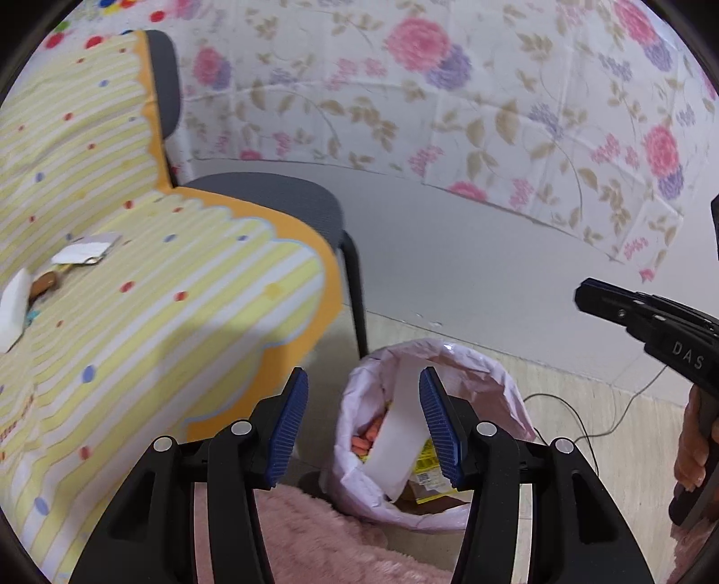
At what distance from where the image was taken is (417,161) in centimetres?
45.8

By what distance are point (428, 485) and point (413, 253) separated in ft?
1.544

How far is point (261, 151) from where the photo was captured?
543 mm

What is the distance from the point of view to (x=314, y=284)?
226 mm

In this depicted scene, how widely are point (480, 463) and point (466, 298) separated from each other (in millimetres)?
618

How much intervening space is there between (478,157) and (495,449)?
490 mm

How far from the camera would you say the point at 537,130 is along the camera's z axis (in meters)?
0.328

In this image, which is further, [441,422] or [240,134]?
[240,134]

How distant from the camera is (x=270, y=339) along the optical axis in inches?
7.46

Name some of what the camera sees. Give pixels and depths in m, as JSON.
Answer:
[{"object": "grey chair", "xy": [279, 198], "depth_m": 0.279}, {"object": "white paper strip", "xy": [405, 427], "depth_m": 0.361}, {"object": "counter", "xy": [157, 292], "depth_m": 0.184}]

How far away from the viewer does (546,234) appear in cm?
44.8

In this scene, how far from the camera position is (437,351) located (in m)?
0.395

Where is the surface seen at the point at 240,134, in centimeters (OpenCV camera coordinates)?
(-28.9, -41.0, 52.2)

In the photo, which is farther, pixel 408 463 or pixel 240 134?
pixel 240 134

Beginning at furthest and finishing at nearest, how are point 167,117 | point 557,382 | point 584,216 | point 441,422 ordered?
point 557,382 → point 584,216 → point 167,117 → point 441,422

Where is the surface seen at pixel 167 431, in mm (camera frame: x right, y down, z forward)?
(-115, 74, 122)

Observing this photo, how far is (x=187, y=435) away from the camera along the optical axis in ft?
0.431

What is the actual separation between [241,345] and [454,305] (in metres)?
0.587
